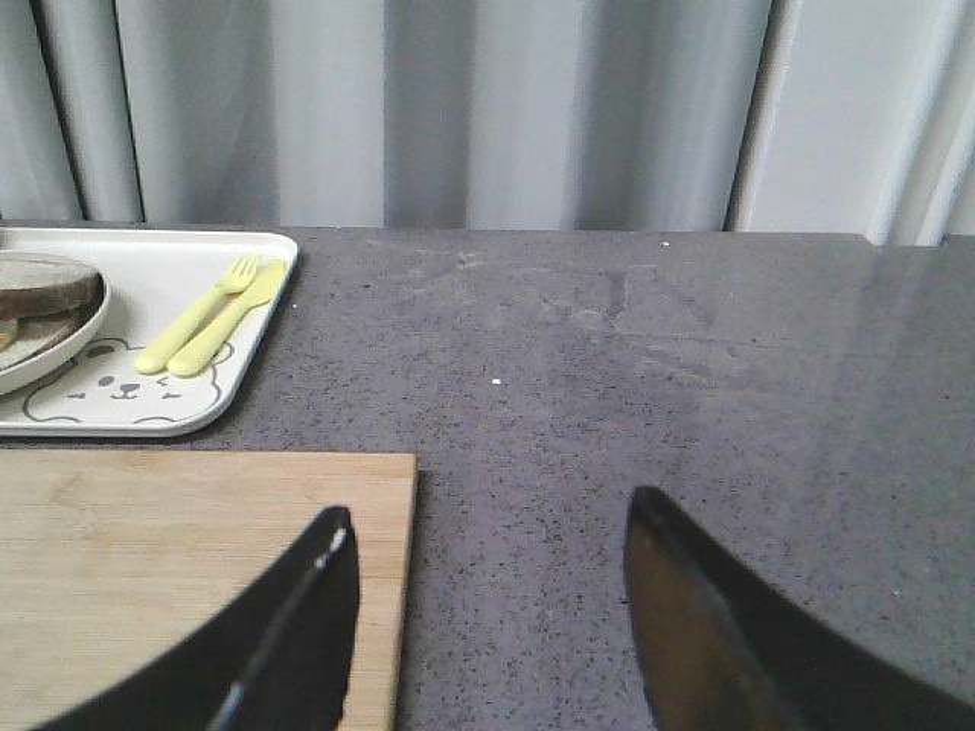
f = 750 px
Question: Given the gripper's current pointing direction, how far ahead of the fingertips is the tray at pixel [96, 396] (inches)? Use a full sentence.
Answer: In the pointing direction, the distance still to close between the jaws and the tray at pixel [96, 396] is 12.7 in.

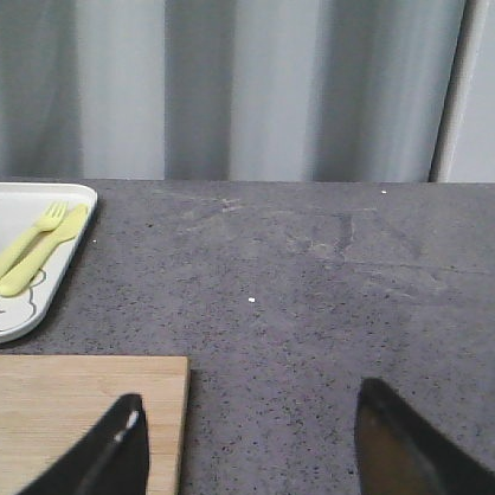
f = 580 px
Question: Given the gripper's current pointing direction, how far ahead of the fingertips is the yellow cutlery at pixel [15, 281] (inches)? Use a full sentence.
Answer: In the pointing direction, the distance still to close between the jaws and the yellow cutlery at pixel [15, 281] is 13.9 in.

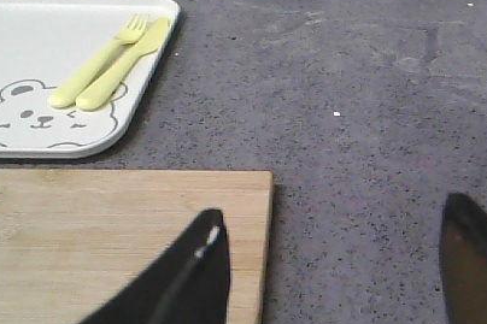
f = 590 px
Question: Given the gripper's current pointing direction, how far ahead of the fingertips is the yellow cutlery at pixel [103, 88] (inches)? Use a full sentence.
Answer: In the pointing direction, the distance still to close between the jaws and the yellow cutlery at pixel [103, 88] is 14.3 in.

